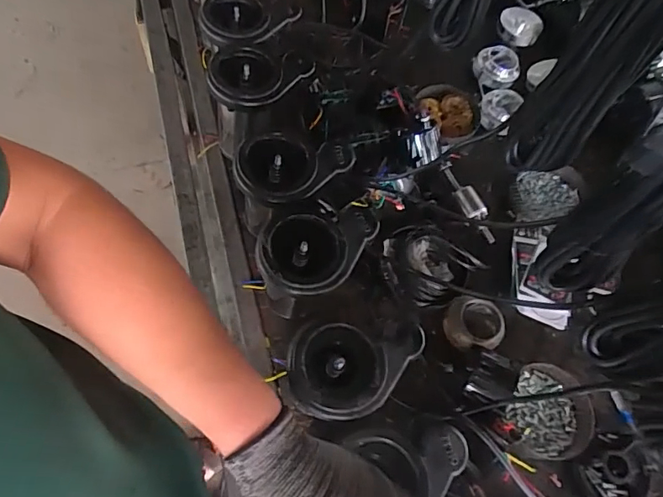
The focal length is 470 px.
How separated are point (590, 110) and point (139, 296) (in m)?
0.400

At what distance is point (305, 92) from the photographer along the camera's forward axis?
901 mm

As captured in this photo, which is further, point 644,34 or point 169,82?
point 169,82

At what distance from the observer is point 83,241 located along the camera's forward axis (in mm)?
333

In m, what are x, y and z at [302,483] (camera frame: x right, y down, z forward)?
(-0.021, 0.164, 0.329)

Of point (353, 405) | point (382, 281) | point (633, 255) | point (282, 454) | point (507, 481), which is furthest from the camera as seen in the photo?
point (382, 281)

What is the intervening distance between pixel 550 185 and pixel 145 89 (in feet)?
5.426

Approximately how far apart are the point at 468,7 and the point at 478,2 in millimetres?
14

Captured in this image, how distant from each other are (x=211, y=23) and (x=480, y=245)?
58.7 cm

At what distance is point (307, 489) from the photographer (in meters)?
0.328

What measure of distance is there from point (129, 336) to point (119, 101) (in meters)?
1.930

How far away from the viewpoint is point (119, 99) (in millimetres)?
1980

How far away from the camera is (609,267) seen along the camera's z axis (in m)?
0.449

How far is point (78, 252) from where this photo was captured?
13.03 inches

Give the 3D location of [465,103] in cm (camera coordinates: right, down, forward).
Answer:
(26.8, -29.0, 95.7)

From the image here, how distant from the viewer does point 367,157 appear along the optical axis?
86.9cm

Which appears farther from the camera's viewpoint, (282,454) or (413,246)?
(413,246)

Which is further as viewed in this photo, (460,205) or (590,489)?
(460,205)

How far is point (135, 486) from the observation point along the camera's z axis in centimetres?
33.6

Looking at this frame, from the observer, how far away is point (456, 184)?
865mm

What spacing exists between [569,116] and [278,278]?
0.357 m

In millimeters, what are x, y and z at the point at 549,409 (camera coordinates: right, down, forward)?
(334, 247, 741)

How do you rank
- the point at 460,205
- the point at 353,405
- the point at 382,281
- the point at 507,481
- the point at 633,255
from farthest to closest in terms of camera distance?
the point at 460,205
the point at 382,281
the point at 507,481
the point at 353,405
the point at 633,255
